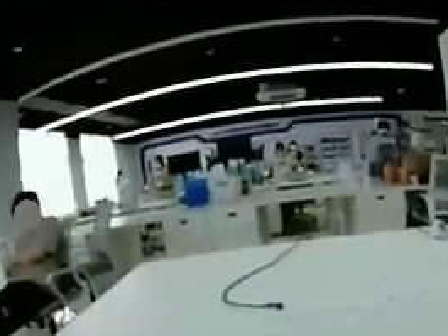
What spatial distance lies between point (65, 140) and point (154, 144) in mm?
1300

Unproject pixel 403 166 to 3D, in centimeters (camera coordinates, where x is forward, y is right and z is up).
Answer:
(266.7, 143.5, 6.4)

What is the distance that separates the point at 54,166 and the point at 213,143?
213.0 cm

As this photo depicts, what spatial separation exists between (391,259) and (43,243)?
190.2 cm

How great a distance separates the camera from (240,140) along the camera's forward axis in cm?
467.4

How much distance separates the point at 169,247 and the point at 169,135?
2.63 metres

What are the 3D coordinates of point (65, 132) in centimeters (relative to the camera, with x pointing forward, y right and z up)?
(471.9, -224.7, 61.3)

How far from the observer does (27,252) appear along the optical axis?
1.86 m

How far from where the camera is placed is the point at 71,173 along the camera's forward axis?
4.55 metres

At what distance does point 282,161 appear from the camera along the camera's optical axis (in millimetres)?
4055

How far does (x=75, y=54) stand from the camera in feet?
10.43

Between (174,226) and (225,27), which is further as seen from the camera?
(225,27)

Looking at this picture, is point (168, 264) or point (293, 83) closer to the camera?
point (168, 264)

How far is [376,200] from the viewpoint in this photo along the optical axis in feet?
8.33

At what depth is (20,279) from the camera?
69.88 inches

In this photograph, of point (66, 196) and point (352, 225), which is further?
point (66, 196)

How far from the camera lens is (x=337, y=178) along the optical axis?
3.20 metres
